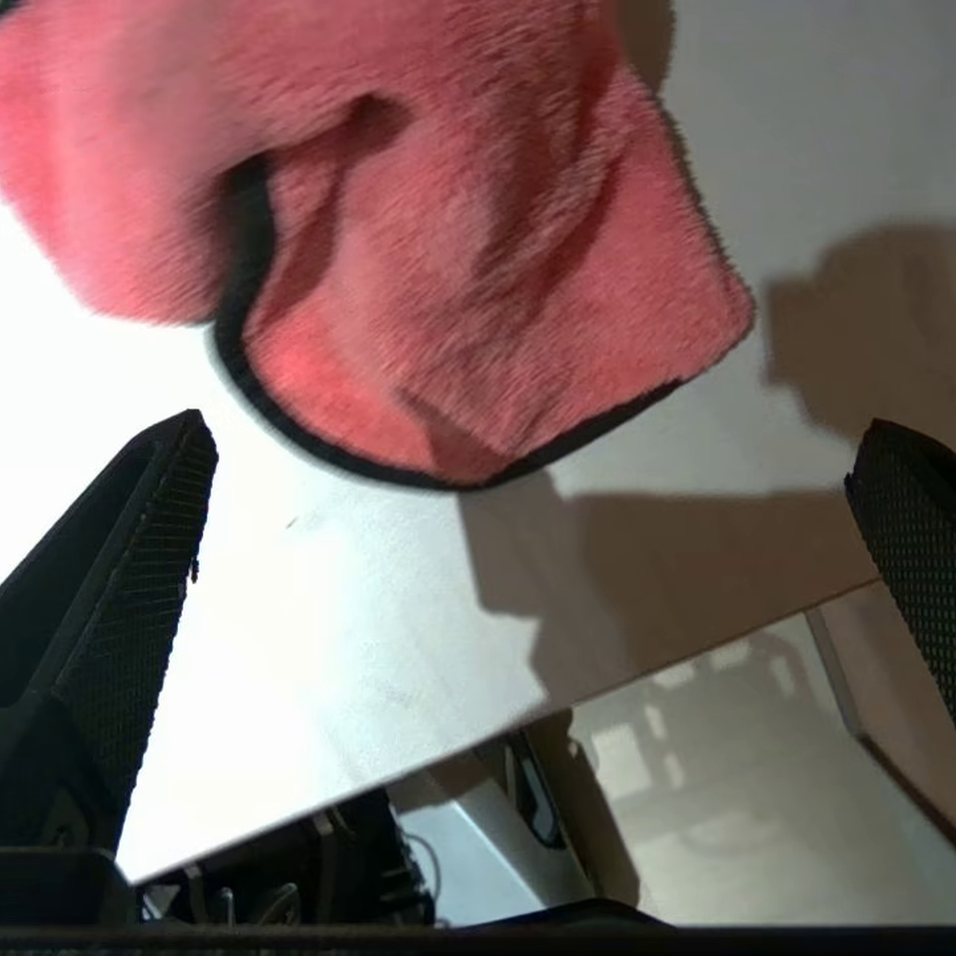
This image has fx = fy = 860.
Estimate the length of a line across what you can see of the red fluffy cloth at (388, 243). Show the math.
Actual size ≈ 16.8 cm
Edge pixels: (41, 243), (713, 243)
Size in pixels = 713 − 41 = 672 px
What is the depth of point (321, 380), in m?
0.213
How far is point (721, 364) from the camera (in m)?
0.221
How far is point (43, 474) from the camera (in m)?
0.242
